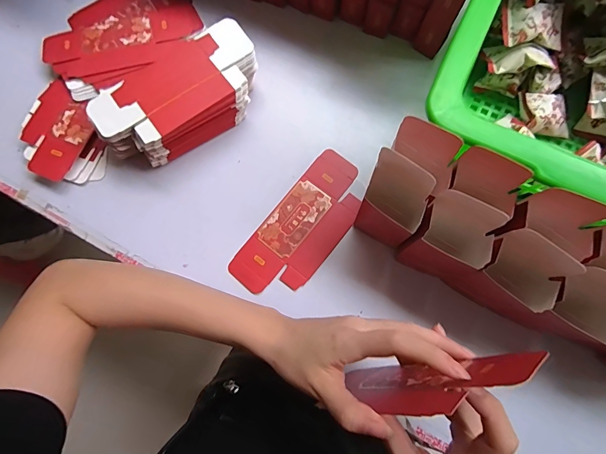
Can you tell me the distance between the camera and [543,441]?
40.7cm

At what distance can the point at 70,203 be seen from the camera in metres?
0.395

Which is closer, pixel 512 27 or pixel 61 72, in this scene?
pixel 512 27

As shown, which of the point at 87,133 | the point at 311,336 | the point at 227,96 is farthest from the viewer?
the point at 87,133

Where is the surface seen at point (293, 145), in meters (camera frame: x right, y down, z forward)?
(-0.012, -0.096, 0.404)

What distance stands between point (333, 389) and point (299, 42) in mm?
406

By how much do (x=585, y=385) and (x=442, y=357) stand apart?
0.313 meters

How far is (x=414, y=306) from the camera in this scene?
0.365 meters

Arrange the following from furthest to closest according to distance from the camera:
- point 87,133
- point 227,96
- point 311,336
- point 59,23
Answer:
1. point 59,23
2. point 87,133
3. point 227,96
4. point 311,336

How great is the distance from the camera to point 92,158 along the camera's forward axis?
1.315ft

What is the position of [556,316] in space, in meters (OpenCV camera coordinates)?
(0.219, 0.077, 0.298)

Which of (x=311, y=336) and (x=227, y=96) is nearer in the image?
(x=311, y=336)

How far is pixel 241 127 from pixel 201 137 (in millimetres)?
49

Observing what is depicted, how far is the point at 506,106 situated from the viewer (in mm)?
399

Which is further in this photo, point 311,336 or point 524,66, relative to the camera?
point 524,66

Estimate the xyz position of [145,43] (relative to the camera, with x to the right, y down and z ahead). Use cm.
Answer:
(-19.1, -22.3, 42.0)

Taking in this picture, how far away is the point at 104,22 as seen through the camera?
0.434 m

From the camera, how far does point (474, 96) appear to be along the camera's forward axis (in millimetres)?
402

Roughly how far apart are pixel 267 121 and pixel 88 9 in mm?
289

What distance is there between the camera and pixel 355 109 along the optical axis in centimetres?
41.2

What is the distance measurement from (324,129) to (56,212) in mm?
323

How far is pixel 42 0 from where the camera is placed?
1.476 ft

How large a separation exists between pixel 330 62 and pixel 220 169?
0.195 meters
